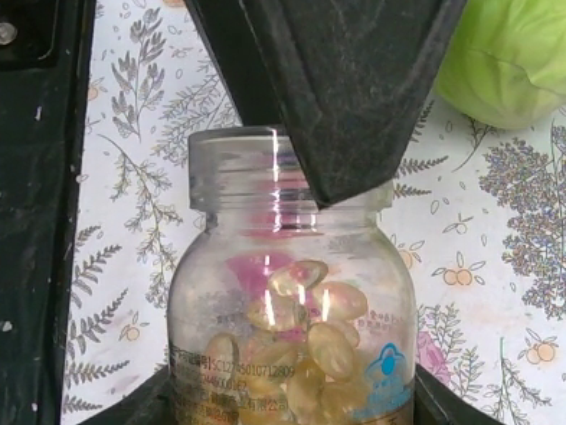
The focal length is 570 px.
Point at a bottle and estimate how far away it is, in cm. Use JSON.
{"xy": [293, 309], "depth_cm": 9.5}
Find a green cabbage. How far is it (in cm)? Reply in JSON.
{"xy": [520, 54], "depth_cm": 28.6}
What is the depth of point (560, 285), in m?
0.33
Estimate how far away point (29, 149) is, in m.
0.37
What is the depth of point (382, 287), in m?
0.10
